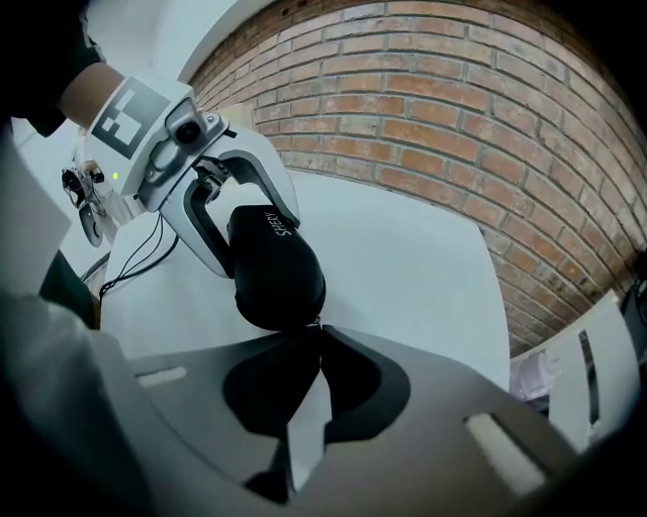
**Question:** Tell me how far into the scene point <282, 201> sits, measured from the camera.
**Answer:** 12.9 cm, roughly.

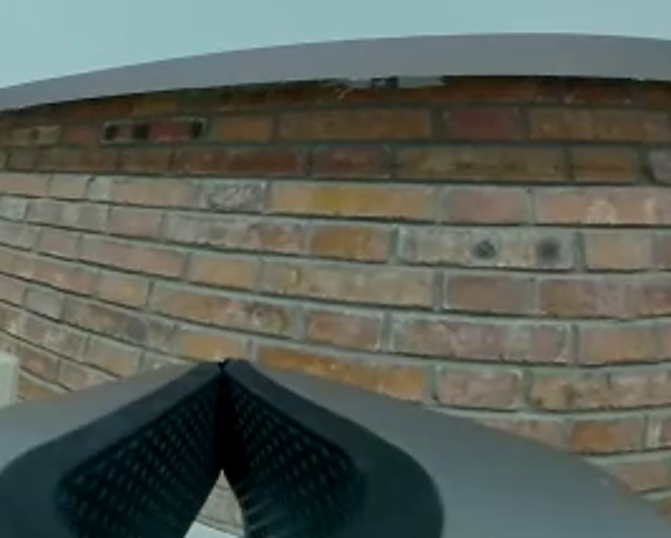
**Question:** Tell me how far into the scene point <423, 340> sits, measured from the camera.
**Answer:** 51.5 cm, roughly.

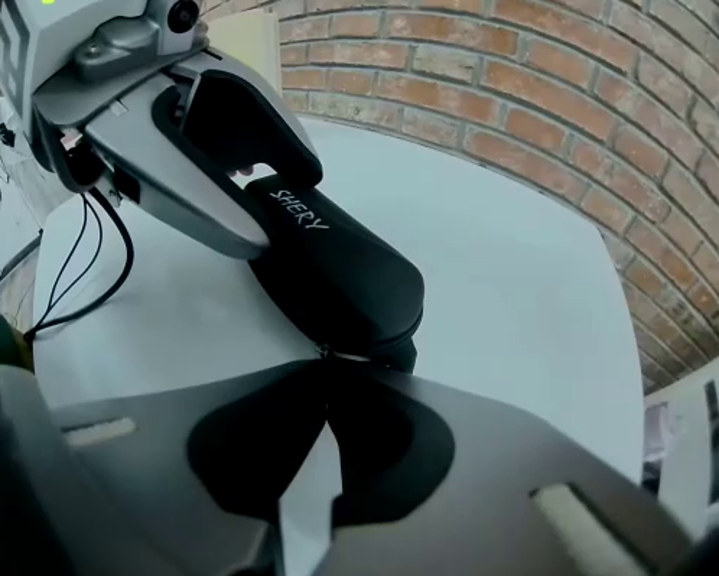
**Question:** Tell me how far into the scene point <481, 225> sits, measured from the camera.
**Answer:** 23.3 cm, roughly.

